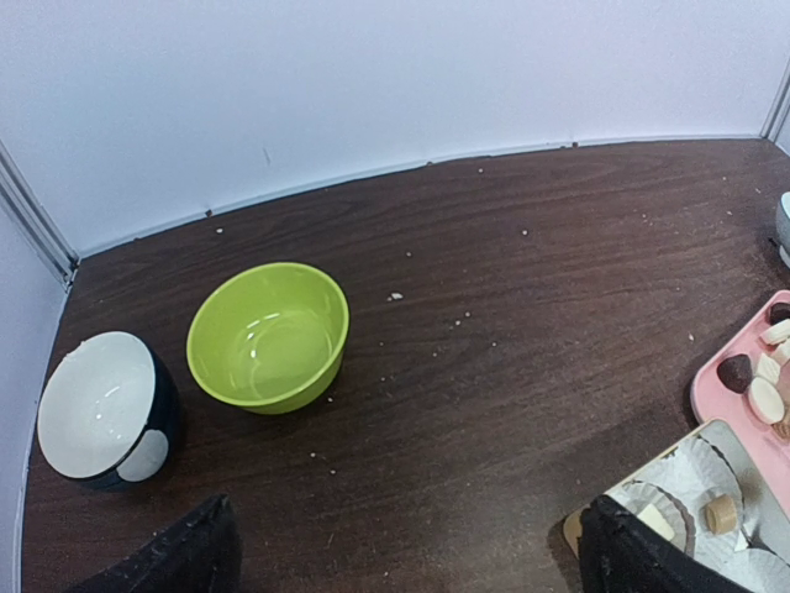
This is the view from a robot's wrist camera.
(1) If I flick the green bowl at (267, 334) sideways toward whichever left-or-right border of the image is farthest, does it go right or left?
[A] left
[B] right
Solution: B
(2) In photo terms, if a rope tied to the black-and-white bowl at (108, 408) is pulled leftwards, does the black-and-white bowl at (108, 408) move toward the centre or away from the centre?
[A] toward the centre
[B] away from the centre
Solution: B
